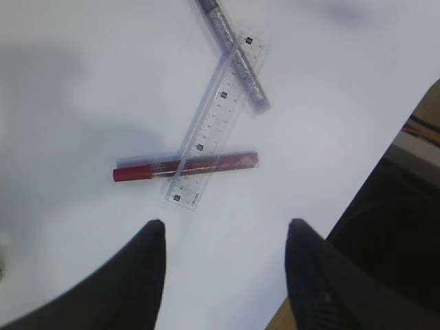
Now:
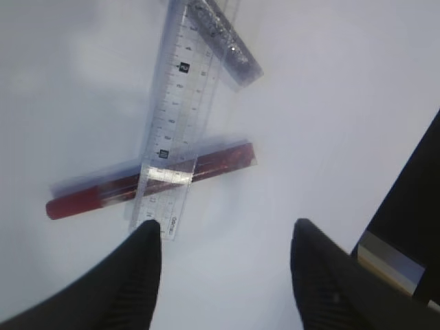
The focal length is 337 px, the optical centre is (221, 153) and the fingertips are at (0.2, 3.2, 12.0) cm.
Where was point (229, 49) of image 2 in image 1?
[252, 89]
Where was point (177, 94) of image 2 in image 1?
[216, 110]
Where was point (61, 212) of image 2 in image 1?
[122, 177]
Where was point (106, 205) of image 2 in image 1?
[153, 177]
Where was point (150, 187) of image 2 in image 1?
[185, 170]
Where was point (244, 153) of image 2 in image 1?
[251, 158]
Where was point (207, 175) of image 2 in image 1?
[225, 168]
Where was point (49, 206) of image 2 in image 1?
[114, 172]
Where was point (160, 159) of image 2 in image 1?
[197, 150]
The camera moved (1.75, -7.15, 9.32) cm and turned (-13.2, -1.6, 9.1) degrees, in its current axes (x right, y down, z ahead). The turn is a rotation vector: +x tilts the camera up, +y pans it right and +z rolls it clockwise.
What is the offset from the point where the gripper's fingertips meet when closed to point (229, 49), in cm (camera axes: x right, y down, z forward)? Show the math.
In image 1: (252, 89)
Lens distortion: small
Without the rotation = (252, 89) rotated by (13.2, 1.6, -9.1) degrees = (246, -2)
Shift in y = -2 - 49 = -51 px
Pixels from centre = -2 - 153 = -155 px
Depth = (focal length · move down - pixels from centre · move ahead) / shift = (337 · (-7.15) - (-155) · 9.32) / (-51) = (-2409.55 - (-1444.6)) / (-51) = -964.95 / (-51) = 18.9 cm
Right of the camera = (x - centre x) · depth / focal length = (229 - 221) · 18.9 / 337 = 0.4 cm
Down from the camera = (y - centre y) · depth / focal length = (49 - 153) · 18.9 / 337 = -5.8 cm
Offset = (right, down, depth) - fingertips = (0.4, -5.8, 18.9) - (0.2, 3.2, 12.0) = (0.2, -9.0, 6.9) cm
Would closing now pinch that exact spot? no
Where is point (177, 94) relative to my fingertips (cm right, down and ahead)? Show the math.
In image 1: (216, 110)
Lens distortion: small
Without the rotation = (216, 110) rotated by (13.2, 1.6, -9.1) degrees = (212, 28)
Shift in y = 28 - 94 = -66 px
Pixels from centre = 28 - 153 = -125 px
Depth = (focal length · move down - pixels from centre · move ahead) / shift = (337 · (-7.15) - (-125) · 9.32) / (-66) = (-2409.55 - (-1165)) / (-66) = -1244.55 / (-66) = 18.9 cm
Right of the camera = (x - centre x) · depth / focal length = (177 - 221) · 18.9 / 337 = -2.5 cm
Down from the camera = (y - centre y) · depth / focal length = (94 - 153) · 18.9 / 337 = -3.3 cm
Offset = (right, down, depth) - fingertips = (-2.5, -3.3, 18.9) - (0.2, 3.2, 12.0) = (-2.7, -6.5, 6.9) cm
Would closing now pinch that exact spot? no
